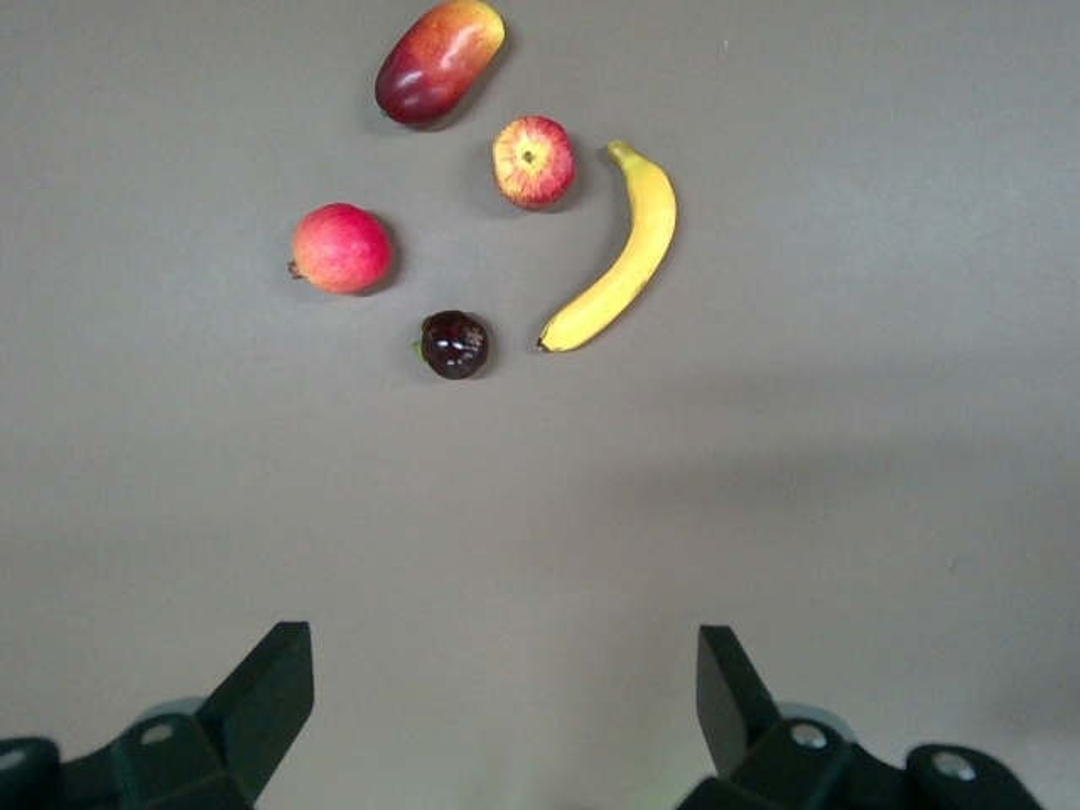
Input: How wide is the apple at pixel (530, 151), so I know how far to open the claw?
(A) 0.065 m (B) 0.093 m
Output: A
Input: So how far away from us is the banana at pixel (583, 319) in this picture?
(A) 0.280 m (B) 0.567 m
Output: B
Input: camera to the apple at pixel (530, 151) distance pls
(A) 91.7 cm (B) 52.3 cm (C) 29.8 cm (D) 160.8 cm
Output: B
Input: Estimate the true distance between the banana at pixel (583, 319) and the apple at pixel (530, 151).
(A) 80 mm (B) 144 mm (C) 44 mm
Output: B
